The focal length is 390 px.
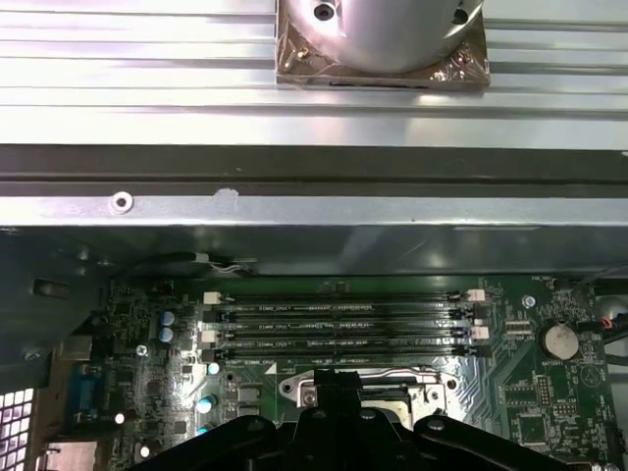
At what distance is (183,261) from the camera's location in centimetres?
18.4

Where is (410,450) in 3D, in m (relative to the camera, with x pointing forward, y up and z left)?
(0.093, -0.051, -0.023)

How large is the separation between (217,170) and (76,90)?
250mm

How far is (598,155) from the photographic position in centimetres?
9.2

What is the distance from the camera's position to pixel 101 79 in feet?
0.90

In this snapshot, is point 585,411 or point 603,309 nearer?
point 585,411

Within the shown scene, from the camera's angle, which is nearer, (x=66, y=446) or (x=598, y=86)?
(x=66, y=446)

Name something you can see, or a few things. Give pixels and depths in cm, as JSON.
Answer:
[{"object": "case wall", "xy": [314, 212], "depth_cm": 8.7}]

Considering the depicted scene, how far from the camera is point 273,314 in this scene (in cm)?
22.8

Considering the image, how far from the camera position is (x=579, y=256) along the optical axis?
18.9 centimetres

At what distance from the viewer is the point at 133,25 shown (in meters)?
0.29

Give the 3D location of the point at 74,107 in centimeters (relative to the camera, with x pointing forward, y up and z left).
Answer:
(26.6, 9.2, 16.6)

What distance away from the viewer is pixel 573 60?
0.29m

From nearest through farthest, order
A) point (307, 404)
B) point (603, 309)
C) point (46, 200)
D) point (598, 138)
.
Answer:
1. point (46, 200)
2. point (307, 404)
3. point (603, 309)
4. point (598, 138)

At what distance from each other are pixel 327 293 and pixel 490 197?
0.15 meters

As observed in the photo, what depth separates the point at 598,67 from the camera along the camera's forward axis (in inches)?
11.59

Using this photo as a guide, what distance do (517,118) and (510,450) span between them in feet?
0.82

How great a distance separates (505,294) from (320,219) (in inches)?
7.68
